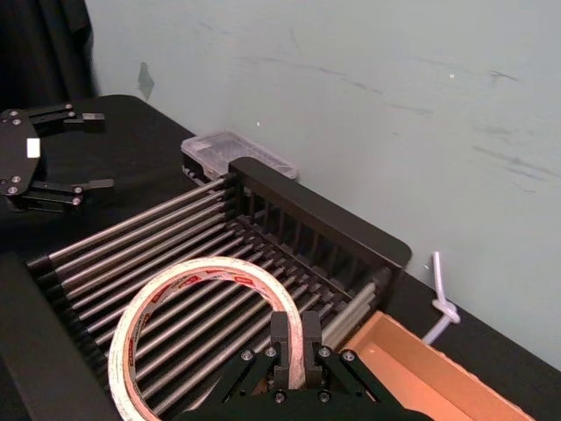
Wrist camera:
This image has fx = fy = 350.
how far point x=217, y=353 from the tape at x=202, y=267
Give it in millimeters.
Approx. 137mm.

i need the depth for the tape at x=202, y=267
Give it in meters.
Approx. 0.189m.

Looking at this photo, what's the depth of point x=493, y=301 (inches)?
Approx. 13.2in.

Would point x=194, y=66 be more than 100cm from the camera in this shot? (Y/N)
N.

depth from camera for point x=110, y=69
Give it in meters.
Approx. 0.811m.

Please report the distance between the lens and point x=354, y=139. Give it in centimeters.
Approx. 38.2cm.

